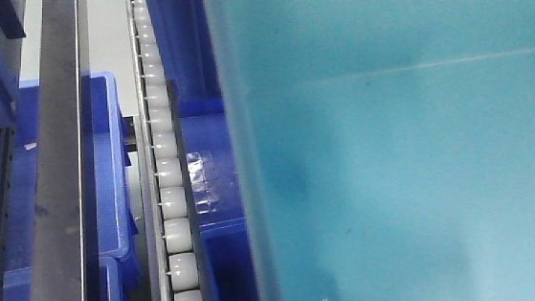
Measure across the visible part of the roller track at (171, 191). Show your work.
Actual size ≈ 3.9 cm
Edge pixels: (149, 193), (190, 190)
Apparent size = √((190 − 149)² + (193 − 190)²) = 41 px
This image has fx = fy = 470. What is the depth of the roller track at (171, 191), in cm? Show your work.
Distance from the camera = focal length × actual size ÷ apparent size = 470 × 3.9 ÷ 41 = 44.7 cm
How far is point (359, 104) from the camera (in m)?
0.223
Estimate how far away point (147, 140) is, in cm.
49.7
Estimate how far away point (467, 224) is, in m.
0.209
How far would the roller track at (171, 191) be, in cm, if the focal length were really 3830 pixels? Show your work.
Distance from the camera = focal length × actual size ÷ apparent size = 3830 × 3.9 ÷ 41 = 364.3 cm
